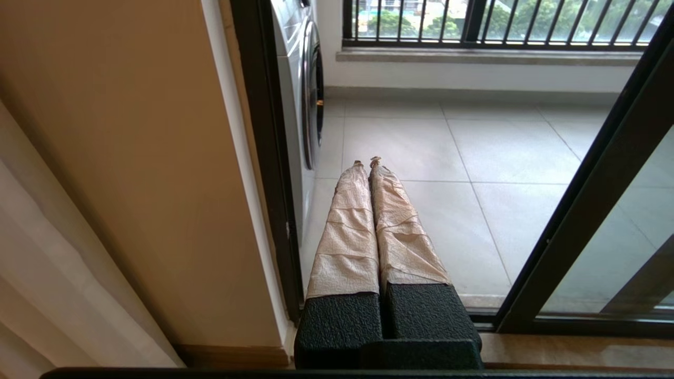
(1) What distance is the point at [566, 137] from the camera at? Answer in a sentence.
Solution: The distance from the camera to the point at [566, 137] is 183.8 cm.
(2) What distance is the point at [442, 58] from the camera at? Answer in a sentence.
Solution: The distance from the camera to the point at [442, 58] is 203.7 cm.
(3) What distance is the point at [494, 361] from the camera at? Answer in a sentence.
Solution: The distance from the camera to the point at [494, 361] is 98.3 cm.
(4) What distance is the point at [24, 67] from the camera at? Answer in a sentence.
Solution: The distance from the camera to the point at [24, 67] is 44.3 cm.
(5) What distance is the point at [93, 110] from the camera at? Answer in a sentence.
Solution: The distance from the camera to the point at [93, 110] is 47.9 cm.
